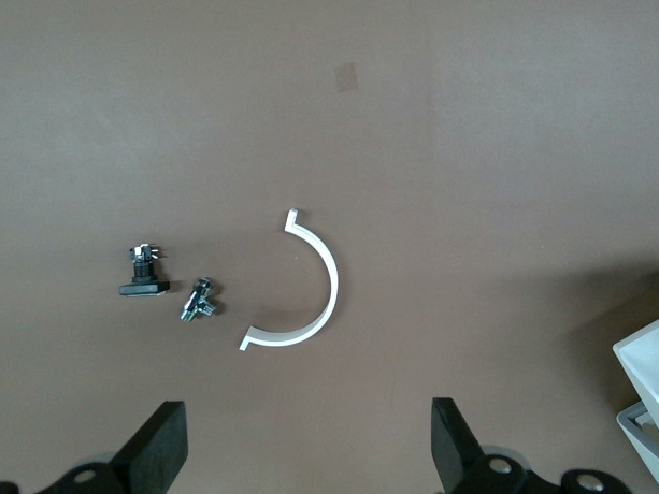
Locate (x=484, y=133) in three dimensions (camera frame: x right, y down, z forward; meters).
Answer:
(0.181, -0.133, 0.484)

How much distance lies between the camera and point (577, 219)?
49.7 cm

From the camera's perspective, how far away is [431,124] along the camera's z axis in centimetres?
48.5

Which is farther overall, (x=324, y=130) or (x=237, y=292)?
(x=237, y=292)

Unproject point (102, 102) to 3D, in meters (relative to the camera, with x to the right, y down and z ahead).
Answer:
(-0.272, -0.173, 0.503)

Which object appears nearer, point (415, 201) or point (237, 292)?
point (415, 201)

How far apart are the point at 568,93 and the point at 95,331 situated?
0.664 m

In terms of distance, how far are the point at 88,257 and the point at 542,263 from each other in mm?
579

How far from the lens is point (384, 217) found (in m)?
0.511

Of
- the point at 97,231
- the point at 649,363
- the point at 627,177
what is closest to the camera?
the point at 649,363

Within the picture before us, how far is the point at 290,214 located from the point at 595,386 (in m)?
0.459

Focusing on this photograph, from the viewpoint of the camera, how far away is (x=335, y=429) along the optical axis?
574 millimetres

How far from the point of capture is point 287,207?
1.691ft

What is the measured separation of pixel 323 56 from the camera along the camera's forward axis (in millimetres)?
477

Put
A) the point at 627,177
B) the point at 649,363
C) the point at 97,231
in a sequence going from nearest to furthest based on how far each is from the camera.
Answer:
the point at 649,363
the point at 627,177
the point at 97,231

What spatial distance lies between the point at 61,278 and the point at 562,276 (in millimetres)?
646

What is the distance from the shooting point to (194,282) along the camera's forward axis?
0.543 meters

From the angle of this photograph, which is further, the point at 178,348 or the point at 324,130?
the point at 178,348

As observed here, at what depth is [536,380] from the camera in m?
0.542

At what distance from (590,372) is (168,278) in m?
0.567

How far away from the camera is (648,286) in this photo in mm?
508

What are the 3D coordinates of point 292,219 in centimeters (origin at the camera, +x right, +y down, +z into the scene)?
(-4.4, -3.3, 50.5)

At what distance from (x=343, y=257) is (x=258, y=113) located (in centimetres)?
20.1
